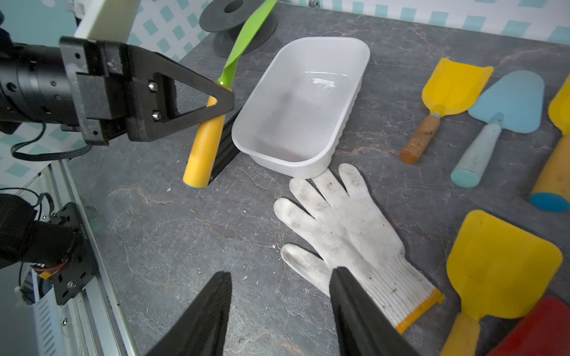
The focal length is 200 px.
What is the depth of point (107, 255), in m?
0.36
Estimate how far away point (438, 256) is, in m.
0.23
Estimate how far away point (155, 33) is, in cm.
57.6
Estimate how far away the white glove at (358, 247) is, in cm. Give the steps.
Real span ≈ 12.1 cm
Opposite edges: (309, 281), (391, 226)
Span in the image = √((391 − 309)² + (281 − 226)²) = 99 px
Depth = focal length × real span / span in the image = 200 × 12.1 / 99 = 24.4 cm
